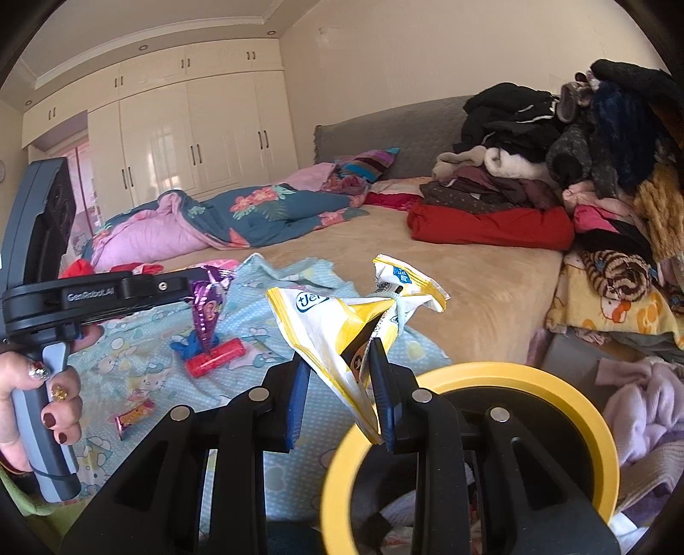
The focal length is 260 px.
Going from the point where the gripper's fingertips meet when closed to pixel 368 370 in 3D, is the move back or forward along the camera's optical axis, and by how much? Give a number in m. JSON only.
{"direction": "back", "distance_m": 0.020}

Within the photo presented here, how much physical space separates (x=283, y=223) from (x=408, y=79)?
4.878 ft

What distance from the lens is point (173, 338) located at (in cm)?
40.1

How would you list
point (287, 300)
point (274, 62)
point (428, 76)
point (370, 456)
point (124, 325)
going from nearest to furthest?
point (287, 300) < point (370, 456) < point (124, 325) < point (428, 76) < point (274, 62)

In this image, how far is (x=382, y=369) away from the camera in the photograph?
0.096 metres

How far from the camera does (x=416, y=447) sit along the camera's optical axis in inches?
2.53

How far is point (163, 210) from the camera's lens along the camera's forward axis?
3.790ft

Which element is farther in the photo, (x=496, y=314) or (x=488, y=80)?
(x=488, y=80)

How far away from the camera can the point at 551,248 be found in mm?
561

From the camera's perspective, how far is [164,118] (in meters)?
1.913

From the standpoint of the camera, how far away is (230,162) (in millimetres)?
2570

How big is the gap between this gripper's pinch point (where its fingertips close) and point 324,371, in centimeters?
2.9

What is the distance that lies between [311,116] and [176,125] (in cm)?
151.5

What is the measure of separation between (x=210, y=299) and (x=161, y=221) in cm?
128.8

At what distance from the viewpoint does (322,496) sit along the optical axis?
5.79 inches

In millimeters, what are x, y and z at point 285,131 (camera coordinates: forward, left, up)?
(2824, 680, 1846)

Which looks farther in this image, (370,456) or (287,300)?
(370,456)

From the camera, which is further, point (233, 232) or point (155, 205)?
point (155, 205)

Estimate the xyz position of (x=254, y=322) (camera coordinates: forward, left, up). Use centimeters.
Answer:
(44.4, 15.3, -7.6)

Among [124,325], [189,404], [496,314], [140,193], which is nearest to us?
[189,404]

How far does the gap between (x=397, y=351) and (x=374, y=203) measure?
1.174m

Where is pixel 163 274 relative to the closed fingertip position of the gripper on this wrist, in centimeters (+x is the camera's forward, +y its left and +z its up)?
(1.5, 11.8, 4.0)

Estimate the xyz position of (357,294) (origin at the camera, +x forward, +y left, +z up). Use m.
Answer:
(0.494, -0.033, -0.027)

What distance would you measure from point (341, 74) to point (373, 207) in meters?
1.634

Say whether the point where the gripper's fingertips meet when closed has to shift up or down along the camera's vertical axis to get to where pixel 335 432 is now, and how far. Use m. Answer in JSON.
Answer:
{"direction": "down", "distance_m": 0.125}

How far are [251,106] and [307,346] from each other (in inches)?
130.38

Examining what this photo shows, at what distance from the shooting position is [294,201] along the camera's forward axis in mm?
1034
